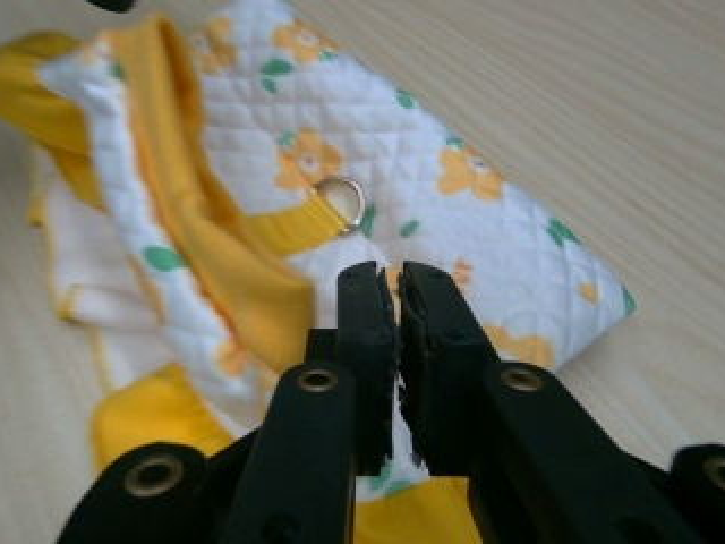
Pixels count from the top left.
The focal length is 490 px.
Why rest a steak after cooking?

Resting helps the meat hold on to its juices when it is cut.

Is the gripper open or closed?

The gripper is closed, or very nearly so.

Report the depth value at the surface at x=125, y=119. Answer in inches. A rough figure will do.

It's roughly 5 inches from the lens.

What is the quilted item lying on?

The quilted item is lying on a pale wood-grain surface.

Determine whether the surface at x=114, y=250 is positioned at a distance of less than 5.3 inches from the camera.

No.

Is the quilted cloth at x=456, y=214 or the surface at x=470, y=422 the nearer one?

Going with the surface at x=470, y=422.

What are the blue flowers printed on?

The flowers are orange, on white quilted fabric.

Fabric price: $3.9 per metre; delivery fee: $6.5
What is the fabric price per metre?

$3.9 per metre

